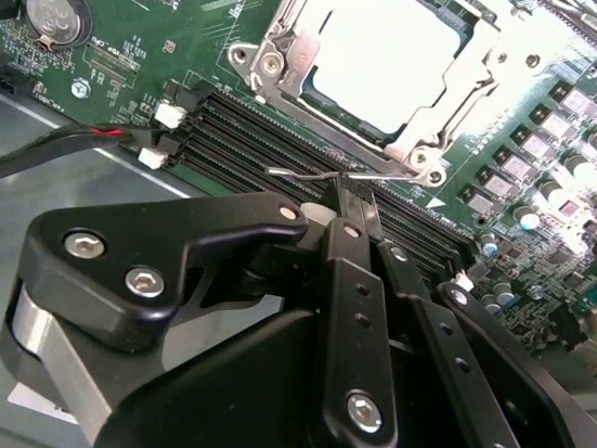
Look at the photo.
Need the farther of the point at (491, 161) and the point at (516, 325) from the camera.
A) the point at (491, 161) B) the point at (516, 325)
B)
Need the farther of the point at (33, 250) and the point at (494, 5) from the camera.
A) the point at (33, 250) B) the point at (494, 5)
B)
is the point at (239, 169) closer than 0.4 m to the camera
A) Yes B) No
A)
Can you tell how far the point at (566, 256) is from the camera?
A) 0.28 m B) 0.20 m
B)
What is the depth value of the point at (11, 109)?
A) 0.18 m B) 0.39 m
A)
